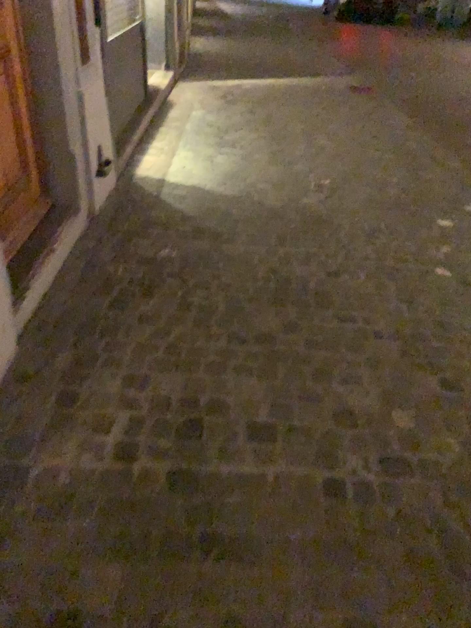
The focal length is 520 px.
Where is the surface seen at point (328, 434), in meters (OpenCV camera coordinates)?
(0.31, 0.42, 1.75)

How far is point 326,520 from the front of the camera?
1469 mm

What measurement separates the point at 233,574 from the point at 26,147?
208 centimetres

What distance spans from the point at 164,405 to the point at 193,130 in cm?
367

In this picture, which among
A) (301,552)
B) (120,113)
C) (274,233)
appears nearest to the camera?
(301,552)

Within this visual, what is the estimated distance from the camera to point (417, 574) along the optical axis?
4.44 ft

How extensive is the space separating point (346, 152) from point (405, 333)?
2785 millimetres

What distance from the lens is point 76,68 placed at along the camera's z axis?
262cm

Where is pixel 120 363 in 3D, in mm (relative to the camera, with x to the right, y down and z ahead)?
(-426, 208, 1952)

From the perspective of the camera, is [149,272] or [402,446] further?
[149,272]

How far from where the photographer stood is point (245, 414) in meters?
1.79

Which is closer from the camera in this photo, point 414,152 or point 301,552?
point 301,552

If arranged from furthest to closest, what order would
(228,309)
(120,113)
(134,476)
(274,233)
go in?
(120,113), (274,233), (228,309), (134,476)

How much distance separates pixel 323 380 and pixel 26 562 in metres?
1.14

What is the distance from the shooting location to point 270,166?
416 centimetres

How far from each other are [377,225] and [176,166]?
1.59m

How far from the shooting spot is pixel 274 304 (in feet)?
7.89

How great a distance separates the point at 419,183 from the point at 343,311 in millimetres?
2157

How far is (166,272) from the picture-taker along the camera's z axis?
8.44ft

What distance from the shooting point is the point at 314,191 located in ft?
12.3

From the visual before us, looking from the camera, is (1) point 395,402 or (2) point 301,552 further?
(1) point 395,402

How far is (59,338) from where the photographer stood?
6.71ft

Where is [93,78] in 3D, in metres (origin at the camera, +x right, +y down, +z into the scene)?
(-0.78, -1.26, 2.87)
